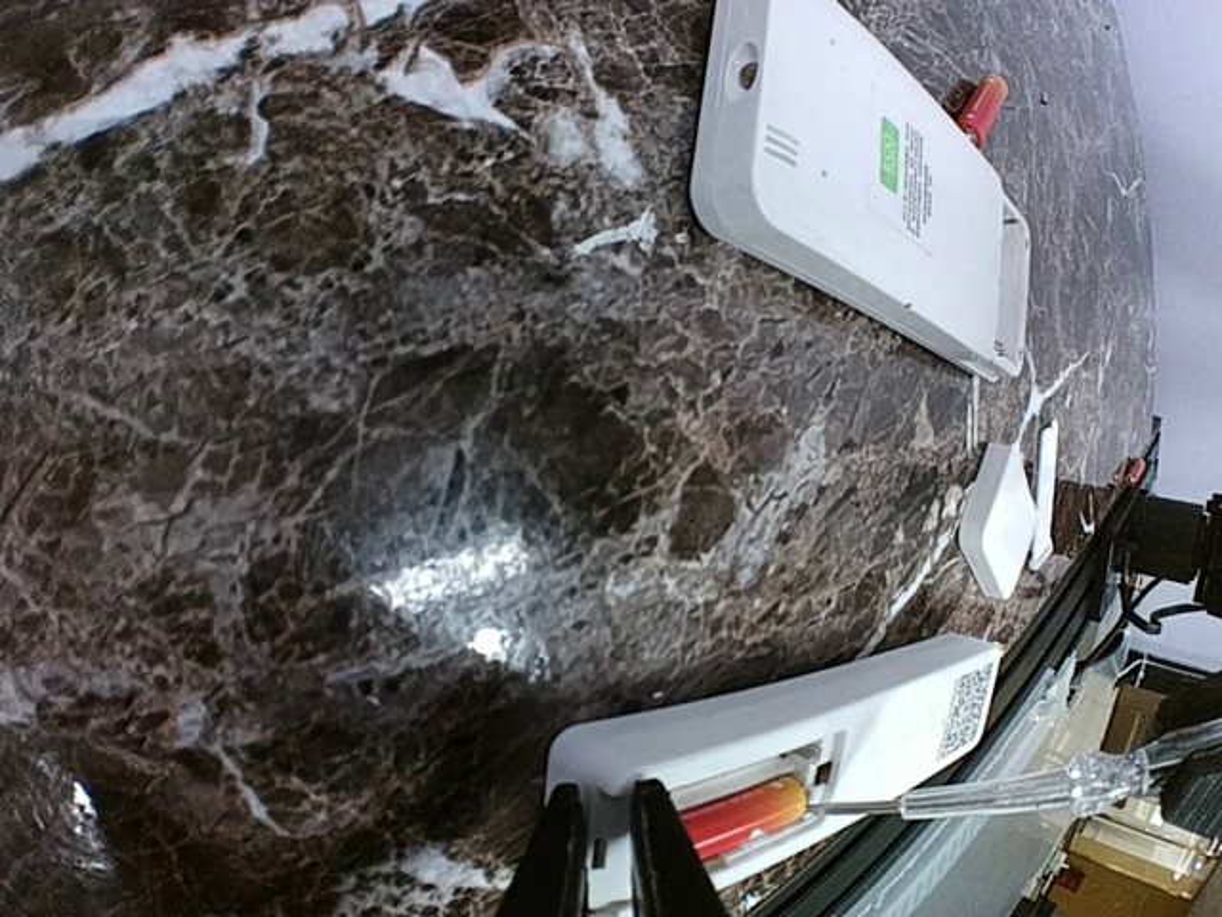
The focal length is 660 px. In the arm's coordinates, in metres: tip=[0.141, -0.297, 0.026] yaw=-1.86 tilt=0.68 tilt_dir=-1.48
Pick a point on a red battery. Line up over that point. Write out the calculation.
Red battery: at (718, 826)
Going straight down, the gripper lands at: (560, 766)
Error right in the picture ≈ 0.022 m
Error up in the picture ≈ -0.015 m
Picture right, in the arm's axes = (cos(yaw), sin(yaw)) = (cos(-1.86), sin(-1.86)) = (-0.285, -0.958)
Picture up, in the arm's axes = (-sin(yaw), cos(yaw)) = (0.958, -0.285)
Move = error right · picture right + error up · picture up = 0.022 · (-0.285, -0.958) + (-0.015) · (0.958, -0.285) = (-0.021, -0.017) m
Goal = tip + move = (0.141, -0.297) + (-0.021, -0.017) = (0.120, -0.314) m
Distance to move = √((-0.021)² + (-0.017)²) = 0.027 m
Lined up already (within 0.02 m)? 0.027 ≥ 0.02, so no
